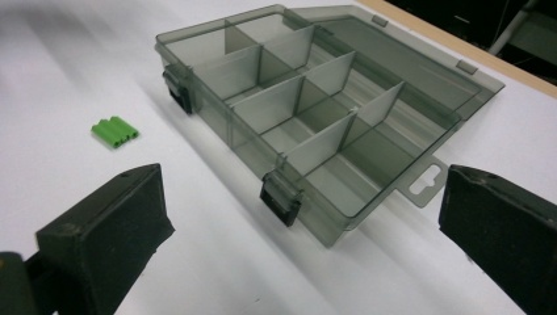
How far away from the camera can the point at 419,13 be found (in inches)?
66.12

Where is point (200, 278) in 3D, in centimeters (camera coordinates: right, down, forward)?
(-4.1, 6.5, 15.1)

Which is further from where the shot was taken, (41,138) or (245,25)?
(245,25)

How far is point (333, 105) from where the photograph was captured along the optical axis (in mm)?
196

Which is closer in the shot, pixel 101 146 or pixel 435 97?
pixel 101 146

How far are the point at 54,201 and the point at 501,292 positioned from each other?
0.268m

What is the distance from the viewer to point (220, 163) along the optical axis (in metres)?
0.200

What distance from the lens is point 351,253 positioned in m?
0.170

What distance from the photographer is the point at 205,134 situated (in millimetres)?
215

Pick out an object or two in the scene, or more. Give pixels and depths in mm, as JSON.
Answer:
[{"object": "block", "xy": [114, 131], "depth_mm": 200}]

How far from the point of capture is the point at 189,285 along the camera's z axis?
14.8 cm

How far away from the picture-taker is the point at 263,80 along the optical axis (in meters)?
0.246

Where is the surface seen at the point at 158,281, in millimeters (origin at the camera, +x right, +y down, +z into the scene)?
(-62, 65, 148)

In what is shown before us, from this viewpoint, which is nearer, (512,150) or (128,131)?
(128,131)

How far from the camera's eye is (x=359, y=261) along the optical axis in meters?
0.167

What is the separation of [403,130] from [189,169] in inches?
6.96

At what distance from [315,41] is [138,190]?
0.234 metres

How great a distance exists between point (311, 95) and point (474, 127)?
0.537 feet
